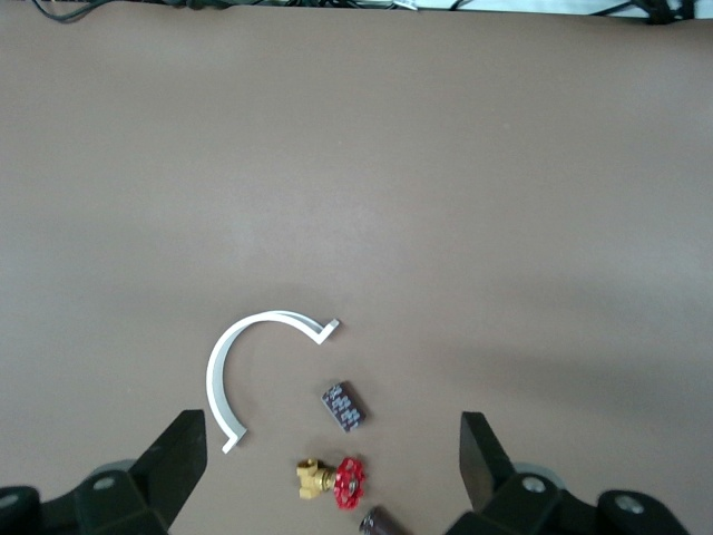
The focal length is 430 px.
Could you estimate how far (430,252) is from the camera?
0.461 metres

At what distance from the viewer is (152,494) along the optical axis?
113mm

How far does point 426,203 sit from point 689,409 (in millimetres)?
328

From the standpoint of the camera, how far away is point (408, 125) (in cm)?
46.2

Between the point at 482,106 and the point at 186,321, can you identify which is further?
the point at 186,321

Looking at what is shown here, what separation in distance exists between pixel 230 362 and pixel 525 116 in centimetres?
42.5

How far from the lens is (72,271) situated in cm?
55.1

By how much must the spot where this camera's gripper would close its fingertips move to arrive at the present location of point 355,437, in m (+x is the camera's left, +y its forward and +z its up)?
(-0.006, 0.320, -0.124)

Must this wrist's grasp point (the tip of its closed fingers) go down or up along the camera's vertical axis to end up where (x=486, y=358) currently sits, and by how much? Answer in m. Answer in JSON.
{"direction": "down", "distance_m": 0.028}

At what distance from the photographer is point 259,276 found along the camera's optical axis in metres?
0.501

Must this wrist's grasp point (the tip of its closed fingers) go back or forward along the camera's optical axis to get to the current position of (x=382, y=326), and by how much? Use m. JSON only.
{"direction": "forward", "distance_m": 0.310}

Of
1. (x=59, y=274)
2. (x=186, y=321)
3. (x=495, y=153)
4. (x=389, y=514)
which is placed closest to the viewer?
(x=495, y=153)

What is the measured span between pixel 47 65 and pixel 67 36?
0.149 feet

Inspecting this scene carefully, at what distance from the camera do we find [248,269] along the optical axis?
50.3 centimetres

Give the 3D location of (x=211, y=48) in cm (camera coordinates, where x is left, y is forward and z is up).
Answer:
(17.5, 50.4, 26.3)

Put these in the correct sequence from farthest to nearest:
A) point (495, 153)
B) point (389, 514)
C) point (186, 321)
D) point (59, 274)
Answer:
point (59, 274) > point (186, 321) > point (389, 514) > point (495, 153)

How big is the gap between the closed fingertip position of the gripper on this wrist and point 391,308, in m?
0.312

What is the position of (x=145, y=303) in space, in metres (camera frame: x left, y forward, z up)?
(0.265, 0.531, -0.039)

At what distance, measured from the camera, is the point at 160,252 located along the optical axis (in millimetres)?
525

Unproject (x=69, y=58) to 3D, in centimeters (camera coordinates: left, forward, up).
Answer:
(36.7, 54.1, 27.0)

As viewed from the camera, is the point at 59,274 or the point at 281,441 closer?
the point at 281,441

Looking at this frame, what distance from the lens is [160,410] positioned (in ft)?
1.747

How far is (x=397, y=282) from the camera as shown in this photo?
0.470m

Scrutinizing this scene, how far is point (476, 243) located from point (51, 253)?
0.532 meters

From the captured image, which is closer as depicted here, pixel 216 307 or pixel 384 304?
pixel 384 304

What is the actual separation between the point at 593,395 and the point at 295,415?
319 mm

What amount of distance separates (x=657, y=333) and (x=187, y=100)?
0.571 meters
